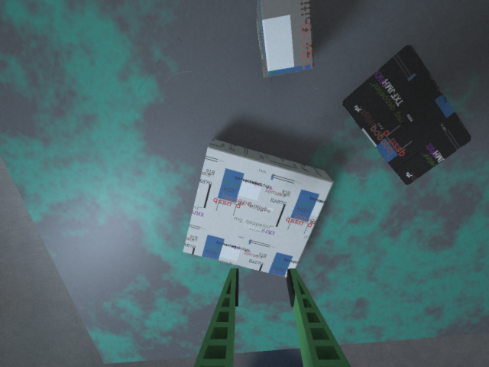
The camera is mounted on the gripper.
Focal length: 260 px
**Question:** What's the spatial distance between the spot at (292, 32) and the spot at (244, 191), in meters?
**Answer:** Approx. 0.099 m.

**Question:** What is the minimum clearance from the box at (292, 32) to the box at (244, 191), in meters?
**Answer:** Approx. 0.050 m.

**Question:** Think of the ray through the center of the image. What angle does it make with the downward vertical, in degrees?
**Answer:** Approx. 21 degrees.

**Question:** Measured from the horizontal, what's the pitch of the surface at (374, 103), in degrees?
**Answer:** Approx. 0 degrees.

